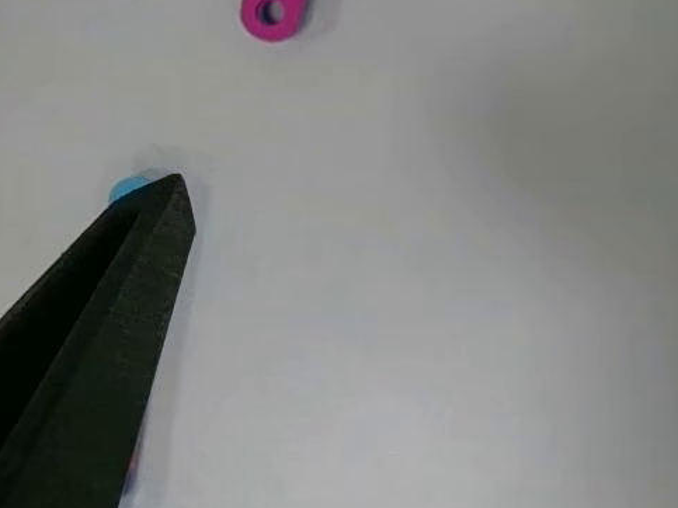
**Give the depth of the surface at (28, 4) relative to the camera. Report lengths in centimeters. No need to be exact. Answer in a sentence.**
The distance from the camera to the surface at (28, 4) is 33 cm.

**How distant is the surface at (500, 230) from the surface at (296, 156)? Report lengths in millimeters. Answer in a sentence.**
As the crow flies, the surface at (296, 156) to the surface at (500, 230) is 73 mm.

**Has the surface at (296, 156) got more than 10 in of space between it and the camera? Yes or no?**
yes

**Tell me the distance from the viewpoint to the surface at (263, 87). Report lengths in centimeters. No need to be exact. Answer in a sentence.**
The estimated depth of the surface at (263, 87) from the camera is 32 cm.

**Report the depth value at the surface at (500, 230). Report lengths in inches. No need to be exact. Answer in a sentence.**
The surface at (500, 230) lies at roughly 12 in from the camera.

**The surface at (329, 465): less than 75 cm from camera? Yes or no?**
yes

